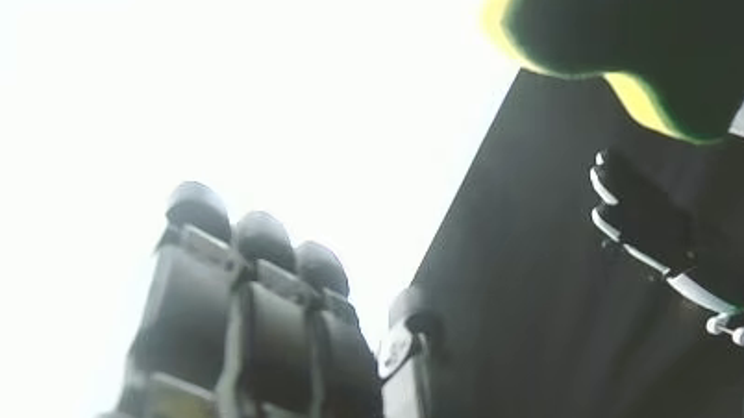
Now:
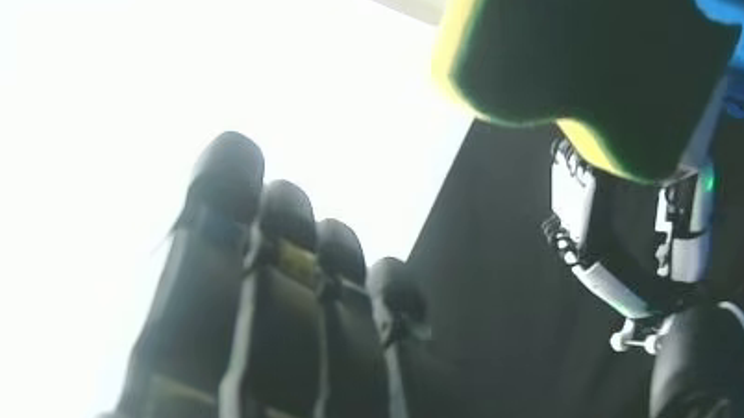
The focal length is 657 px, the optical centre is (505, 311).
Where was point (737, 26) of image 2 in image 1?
out of view
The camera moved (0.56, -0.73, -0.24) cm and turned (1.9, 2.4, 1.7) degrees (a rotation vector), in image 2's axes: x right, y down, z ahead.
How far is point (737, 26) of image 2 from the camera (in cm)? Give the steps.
In image 1: out of view, so can't triangulate
Depth by eye ≈ 22.0 cm
